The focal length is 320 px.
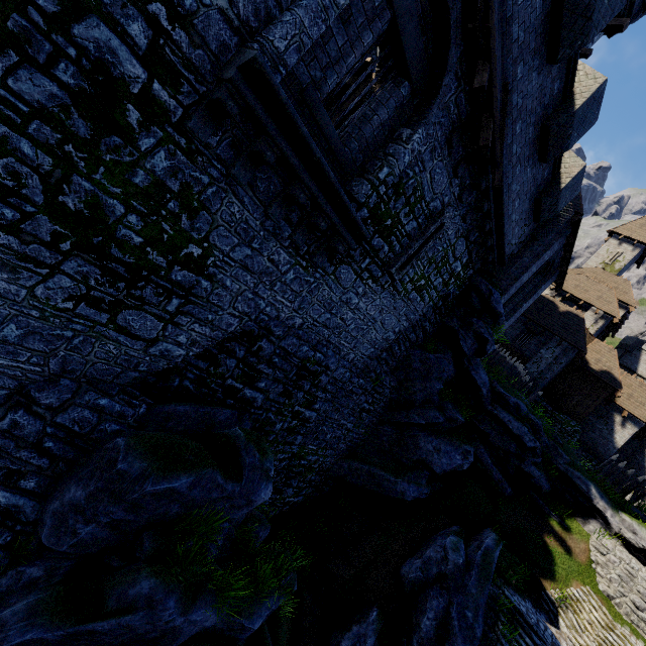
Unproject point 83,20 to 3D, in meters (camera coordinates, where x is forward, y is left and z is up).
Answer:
(3.61, 2.68, 3.38)

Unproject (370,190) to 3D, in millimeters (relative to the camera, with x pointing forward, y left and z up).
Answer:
(7219, -1072, 2966)

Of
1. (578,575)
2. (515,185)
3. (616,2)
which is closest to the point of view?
(616,2)

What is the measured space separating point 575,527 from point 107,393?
2368 centimetres

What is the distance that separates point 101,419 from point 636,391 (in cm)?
3570

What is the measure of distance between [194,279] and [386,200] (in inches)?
192

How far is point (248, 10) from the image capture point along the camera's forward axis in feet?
14.3

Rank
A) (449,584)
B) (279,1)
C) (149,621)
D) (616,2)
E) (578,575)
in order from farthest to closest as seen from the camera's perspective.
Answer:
(578,575) → (449,584) → (616,2) → (149,621) → (279,1)

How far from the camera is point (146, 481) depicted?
5.59 meters

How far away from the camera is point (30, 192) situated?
13.8ft

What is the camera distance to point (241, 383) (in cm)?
844

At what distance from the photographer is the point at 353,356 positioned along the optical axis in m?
11.7

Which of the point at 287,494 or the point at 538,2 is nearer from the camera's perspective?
the point at 538,2

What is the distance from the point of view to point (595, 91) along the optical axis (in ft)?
28.3

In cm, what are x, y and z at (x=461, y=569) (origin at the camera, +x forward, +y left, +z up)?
(1223, -526, -935)

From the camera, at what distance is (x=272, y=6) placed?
4473 millimetres

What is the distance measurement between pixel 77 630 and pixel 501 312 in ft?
49.8

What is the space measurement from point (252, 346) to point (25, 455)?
4.61 metres

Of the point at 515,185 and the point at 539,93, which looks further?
the point at 515,185

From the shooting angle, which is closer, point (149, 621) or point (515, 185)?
point (149, 621)

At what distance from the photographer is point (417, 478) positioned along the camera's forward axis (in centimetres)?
1480

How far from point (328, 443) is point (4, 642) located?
9.80m

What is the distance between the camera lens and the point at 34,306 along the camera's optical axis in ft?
16.4
